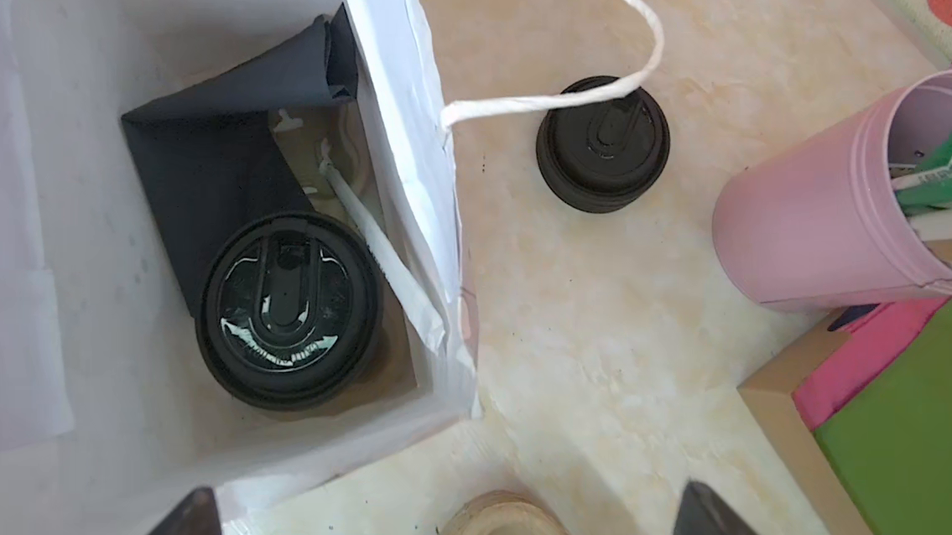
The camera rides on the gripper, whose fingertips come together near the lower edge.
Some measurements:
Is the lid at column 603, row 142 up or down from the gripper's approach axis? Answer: Down.
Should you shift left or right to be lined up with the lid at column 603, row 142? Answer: Right.
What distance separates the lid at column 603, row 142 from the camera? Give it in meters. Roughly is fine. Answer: 0.39m.
